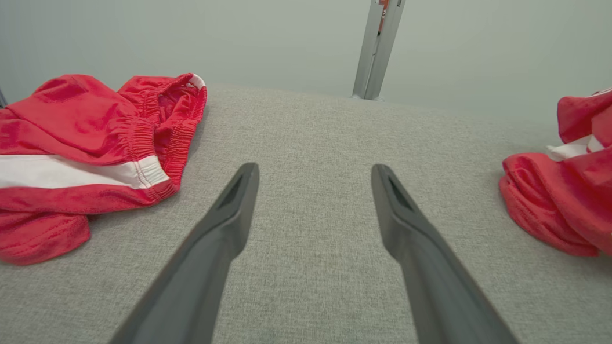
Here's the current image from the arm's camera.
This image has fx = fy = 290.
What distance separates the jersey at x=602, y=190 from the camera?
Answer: ~19.1 cm
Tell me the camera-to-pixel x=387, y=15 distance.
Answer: ~63.1 cm
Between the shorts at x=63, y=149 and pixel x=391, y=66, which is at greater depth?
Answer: pixel x=391, y=66
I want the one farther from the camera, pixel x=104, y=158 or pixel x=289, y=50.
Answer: pixel x=289, y=50
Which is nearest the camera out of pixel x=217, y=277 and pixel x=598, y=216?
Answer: pixel x=217, y=277
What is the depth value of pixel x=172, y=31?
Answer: ~65.4 cm
